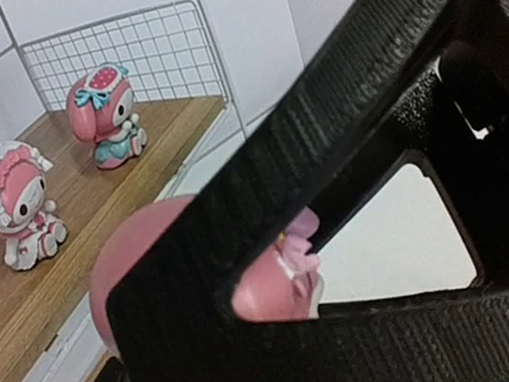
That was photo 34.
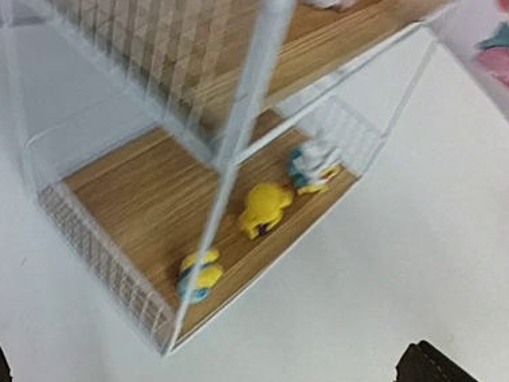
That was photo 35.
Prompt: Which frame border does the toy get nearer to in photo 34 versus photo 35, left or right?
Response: left

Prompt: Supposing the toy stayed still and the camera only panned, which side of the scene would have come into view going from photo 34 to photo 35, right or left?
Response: left

